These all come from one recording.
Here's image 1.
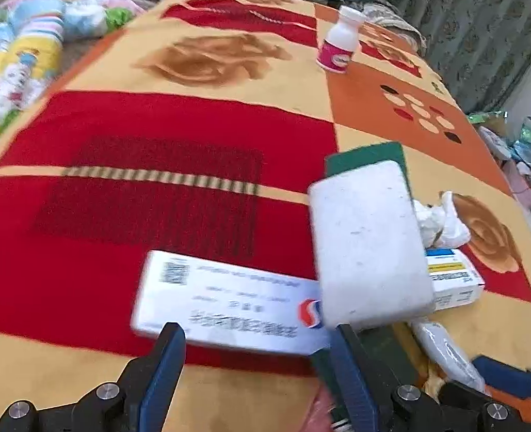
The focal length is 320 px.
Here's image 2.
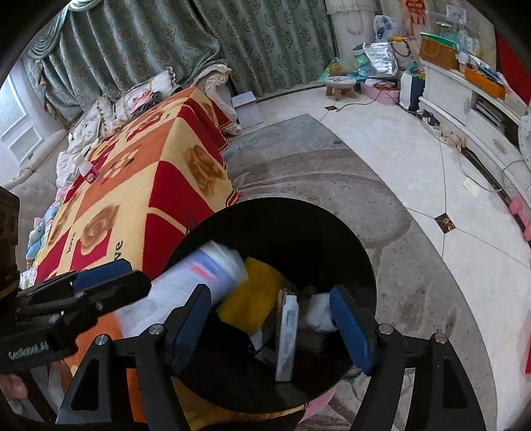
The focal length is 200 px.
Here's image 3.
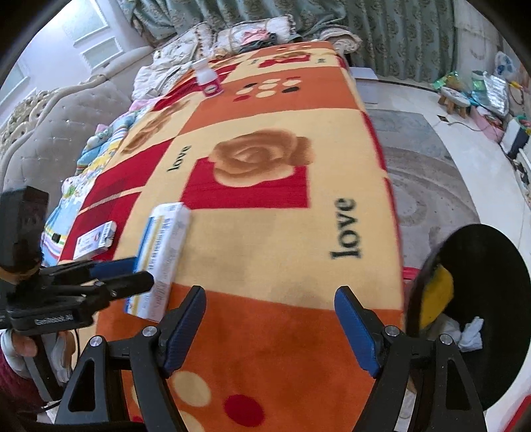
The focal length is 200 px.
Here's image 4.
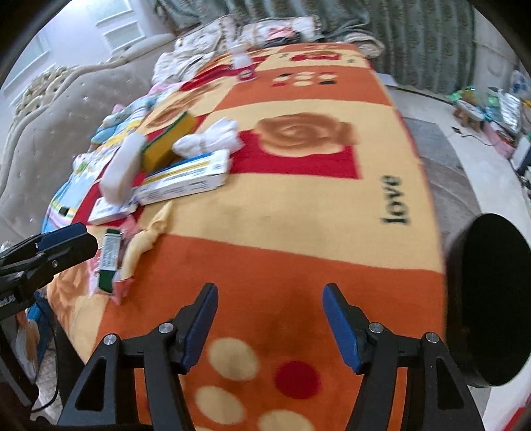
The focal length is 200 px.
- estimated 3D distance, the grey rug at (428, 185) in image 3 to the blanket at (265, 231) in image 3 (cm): 86.8
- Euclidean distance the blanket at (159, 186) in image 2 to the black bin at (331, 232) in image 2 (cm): 26.4
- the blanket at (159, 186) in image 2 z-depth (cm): 28.8
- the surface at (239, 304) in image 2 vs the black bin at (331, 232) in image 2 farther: surface at (239, 304) in image 2
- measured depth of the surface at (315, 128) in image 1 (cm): 32.1
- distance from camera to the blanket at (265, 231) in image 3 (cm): 17.8
